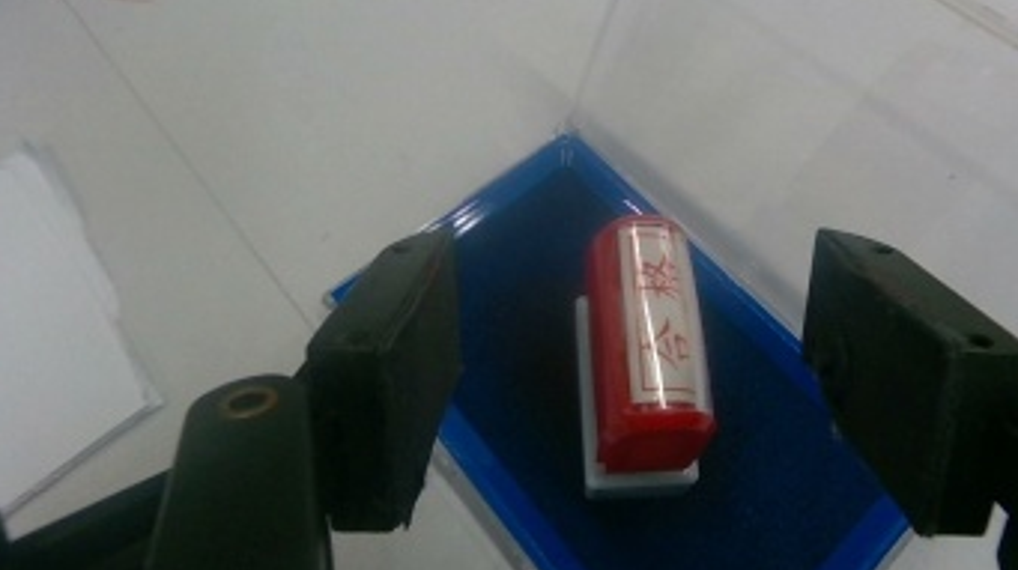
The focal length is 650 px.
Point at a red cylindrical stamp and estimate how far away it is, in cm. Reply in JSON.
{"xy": [652, 401], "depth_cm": 11.5}
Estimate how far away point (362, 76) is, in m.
0.227
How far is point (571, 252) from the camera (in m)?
0.175
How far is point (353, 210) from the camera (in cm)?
20.0
